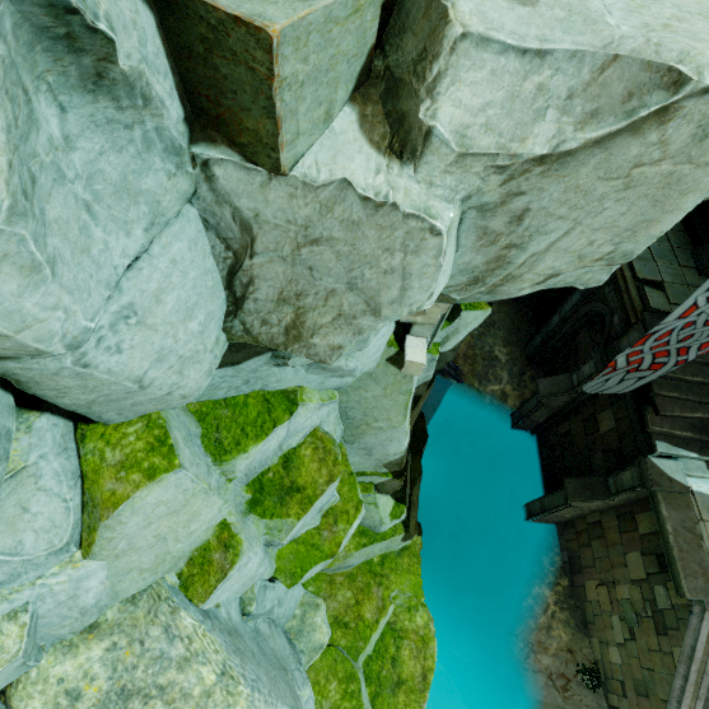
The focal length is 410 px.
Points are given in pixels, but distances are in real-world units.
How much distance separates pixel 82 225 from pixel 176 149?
26.3 inches

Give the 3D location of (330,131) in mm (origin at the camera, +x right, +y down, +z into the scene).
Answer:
(-149, -1384, 2603)

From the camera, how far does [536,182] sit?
247 centimetres

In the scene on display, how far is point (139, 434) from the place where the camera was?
411cm

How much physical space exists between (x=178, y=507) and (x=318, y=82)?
13.6 feet

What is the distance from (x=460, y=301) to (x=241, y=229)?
191cm

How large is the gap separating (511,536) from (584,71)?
14477 mm

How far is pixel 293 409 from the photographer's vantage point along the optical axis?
572cm

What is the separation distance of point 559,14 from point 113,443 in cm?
481

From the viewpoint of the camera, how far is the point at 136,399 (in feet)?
10.7

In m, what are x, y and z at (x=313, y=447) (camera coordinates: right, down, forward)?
(-0.63, 1.46, 6.31)

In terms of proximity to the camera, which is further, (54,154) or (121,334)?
(121,334)

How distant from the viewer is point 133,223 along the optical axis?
7.63 feet

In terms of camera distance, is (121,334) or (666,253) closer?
(121,334)

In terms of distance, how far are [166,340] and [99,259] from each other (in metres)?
0.83

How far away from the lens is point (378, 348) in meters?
6.32

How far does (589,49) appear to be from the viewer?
2186 mm

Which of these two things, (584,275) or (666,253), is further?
(666,253)

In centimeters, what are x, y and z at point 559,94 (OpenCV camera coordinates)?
(111, -140, 224)

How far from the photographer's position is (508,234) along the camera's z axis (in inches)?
112

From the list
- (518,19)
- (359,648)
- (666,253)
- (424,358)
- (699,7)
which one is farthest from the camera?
(666,253)

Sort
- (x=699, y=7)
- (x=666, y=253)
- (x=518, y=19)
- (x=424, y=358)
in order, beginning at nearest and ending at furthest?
(x=518, y=19) → (x=699, y=7) → (x=424, y=358) → (x=666, y=253)

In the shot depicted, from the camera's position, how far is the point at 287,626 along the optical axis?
845 cm
